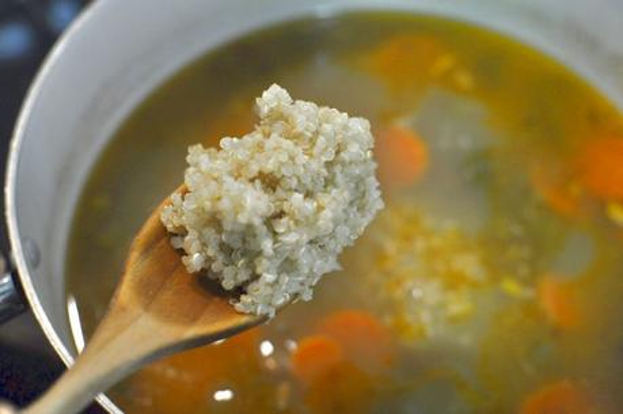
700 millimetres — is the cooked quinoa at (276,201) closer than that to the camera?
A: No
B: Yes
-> B: Yes
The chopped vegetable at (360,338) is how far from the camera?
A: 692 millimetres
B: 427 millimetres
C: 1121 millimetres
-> B: 427 millimetres
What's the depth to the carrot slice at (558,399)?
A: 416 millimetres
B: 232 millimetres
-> A: 416 millimetres
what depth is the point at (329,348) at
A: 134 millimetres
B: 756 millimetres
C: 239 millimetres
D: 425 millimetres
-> D: 425 millimetres
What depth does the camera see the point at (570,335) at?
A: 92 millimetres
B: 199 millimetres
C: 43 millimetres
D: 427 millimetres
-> D: 427 millimetres
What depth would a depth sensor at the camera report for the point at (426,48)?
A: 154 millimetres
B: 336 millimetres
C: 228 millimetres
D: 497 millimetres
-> D: 497 millimetres
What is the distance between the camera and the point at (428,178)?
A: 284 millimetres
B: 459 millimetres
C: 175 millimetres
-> B: 459 millimetres
